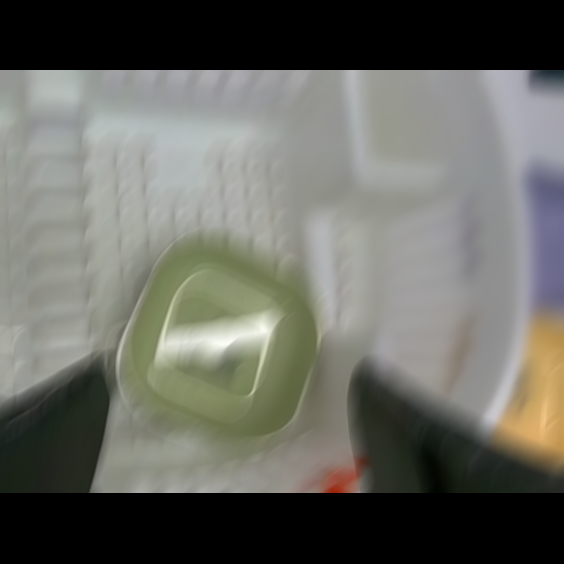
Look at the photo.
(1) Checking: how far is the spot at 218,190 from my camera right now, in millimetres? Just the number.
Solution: 448
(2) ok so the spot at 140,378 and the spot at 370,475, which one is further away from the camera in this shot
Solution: spot at 140,378
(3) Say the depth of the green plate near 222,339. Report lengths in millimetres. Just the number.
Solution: 387
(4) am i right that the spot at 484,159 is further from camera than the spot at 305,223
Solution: No
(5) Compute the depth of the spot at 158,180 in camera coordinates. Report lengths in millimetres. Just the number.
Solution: 426
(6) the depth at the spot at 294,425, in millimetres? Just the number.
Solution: 422
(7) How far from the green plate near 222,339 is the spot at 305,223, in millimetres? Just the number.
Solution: 124
